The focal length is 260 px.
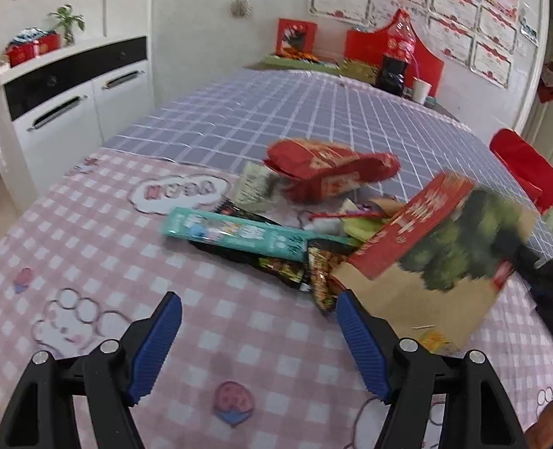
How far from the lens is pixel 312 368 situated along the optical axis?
0.136 metres

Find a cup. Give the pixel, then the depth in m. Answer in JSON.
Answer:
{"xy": [421, 89], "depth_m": 0.762}

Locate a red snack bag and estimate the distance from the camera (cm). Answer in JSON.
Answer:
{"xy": [324, 169], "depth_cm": 19.8}

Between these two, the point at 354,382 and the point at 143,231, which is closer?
the point at 354,382

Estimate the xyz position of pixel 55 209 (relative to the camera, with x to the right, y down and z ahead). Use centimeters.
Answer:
(-22.1, -1.6, 19.0)

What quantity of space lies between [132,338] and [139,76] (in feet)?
4.825

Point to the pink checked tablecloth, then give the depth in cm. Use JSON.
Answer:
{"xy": [88, 262], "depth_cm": 16.1}

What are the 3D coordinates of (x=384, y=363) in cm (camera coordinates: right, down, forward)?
(3.4, 4.3, 6.8)

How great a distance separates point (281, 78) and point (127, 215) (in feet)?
1.993

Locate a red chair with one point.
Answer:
[527,173]

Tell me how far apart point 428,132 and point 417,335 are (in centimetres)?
56.3

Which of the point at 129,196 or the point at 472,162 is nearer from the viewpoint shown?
the point at 129,196

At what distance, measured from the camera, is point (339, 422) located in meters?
0.112

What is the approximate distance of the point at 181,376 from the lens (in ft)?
0.396

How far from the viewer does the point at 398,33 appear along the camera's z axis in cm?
64.8

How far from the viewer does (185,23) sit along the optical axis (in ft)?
3.203

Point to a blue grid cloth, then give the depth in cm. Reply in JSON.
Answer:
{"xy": [299, 106], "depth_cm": 46.4}

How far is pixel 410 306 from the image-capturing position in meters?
0.121

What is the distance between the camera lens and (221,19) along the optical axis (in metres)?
0.950

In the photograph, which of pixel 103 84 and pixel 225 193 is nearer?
pixel 225 193

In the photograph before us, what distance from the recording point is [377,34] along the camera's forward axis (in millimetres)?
730

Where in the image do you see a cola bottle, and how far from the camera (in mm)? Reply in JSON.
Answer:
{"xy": [397, 59], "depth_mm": 706}

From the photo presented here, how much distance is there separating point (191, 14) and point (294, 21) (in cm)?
54.7
